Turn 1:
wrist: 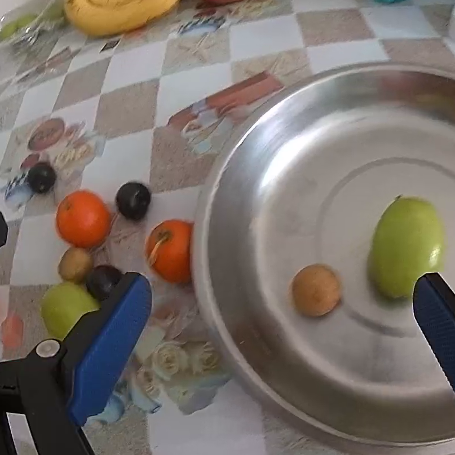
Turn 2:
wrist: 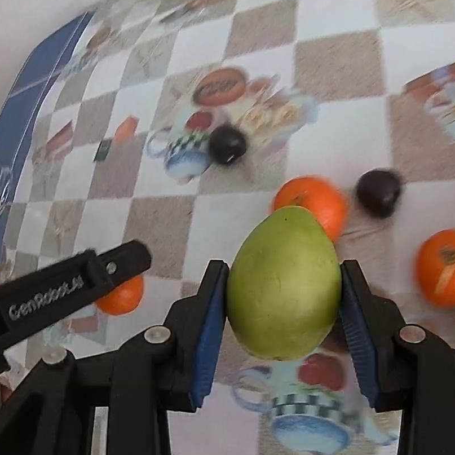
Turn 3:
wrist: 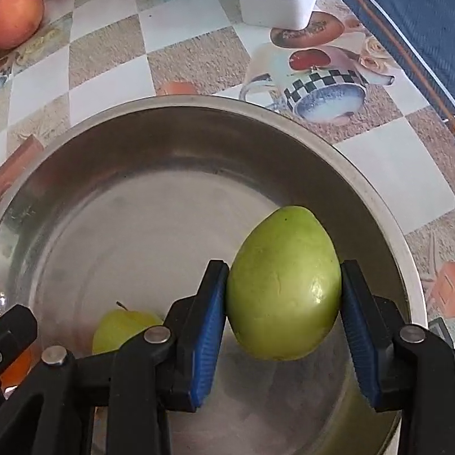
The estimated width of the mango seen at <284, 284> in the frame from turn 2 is thirty-six millimetres.
